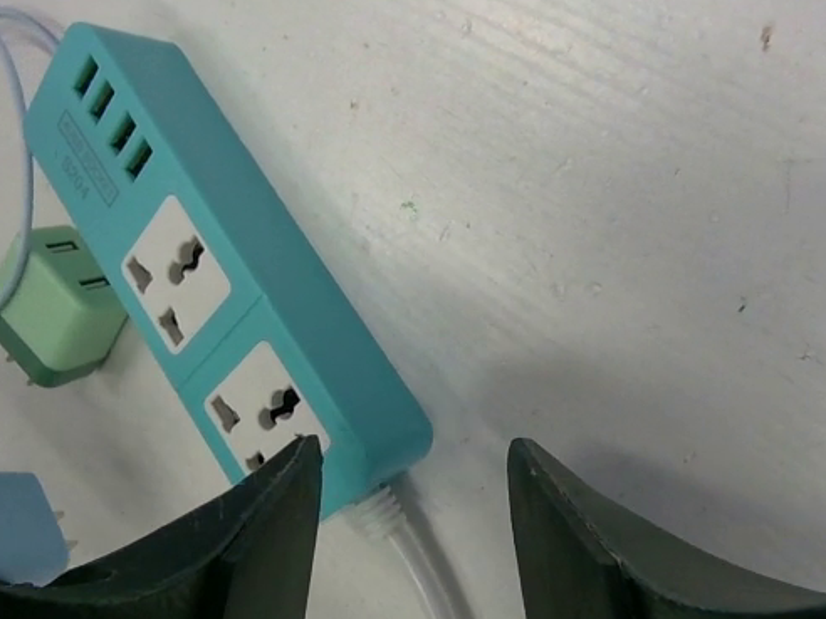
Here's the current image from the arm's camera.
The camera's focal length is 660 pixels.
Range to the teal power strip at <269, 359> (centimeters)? 17.2 cm
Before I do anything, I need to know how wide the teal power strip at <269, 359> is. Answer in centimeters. 5.6 cm
